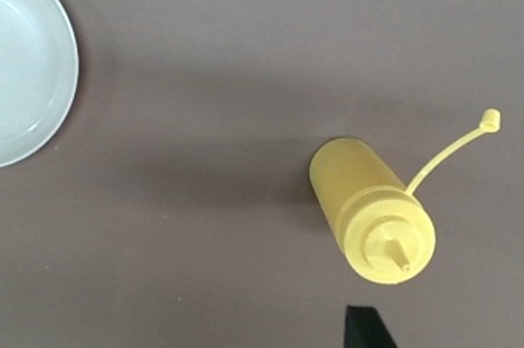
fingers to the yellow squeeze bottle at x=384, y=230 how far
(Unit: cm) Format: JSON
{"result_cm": 25.9}
